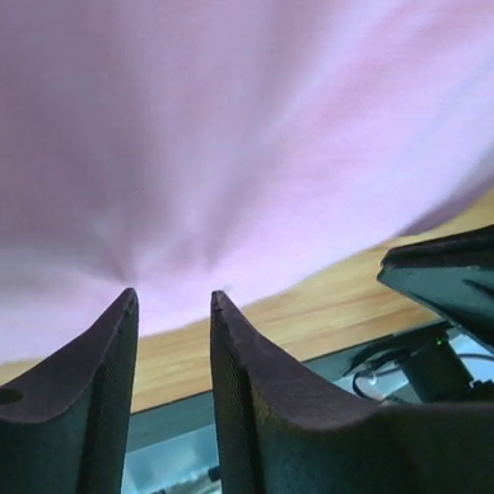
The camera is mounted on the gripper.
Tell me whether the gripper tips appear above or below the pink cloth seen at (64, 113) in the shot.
The gripper tips appear below the pink cloth seen at (64, 113) in the shot.
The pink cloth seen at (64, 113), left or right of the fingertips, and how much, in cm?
From here, 2.2 cm left.
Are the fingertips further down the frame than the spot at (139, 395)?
No.
